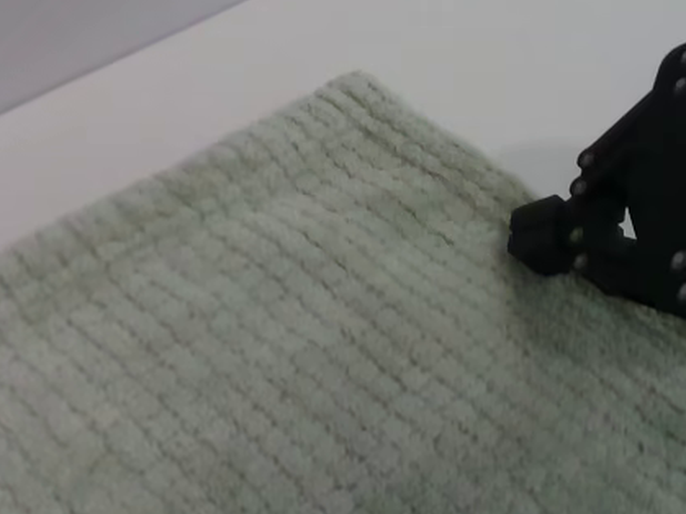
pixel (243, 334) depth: 29.1 centimeters
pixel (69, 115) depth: 35.8 centimeters
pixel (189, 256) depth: 31.0 centimeters
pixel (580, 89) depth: 38.2 centimeters
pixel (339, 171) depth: 34.0 centimeters
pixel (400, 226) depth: 32.3 centimeters
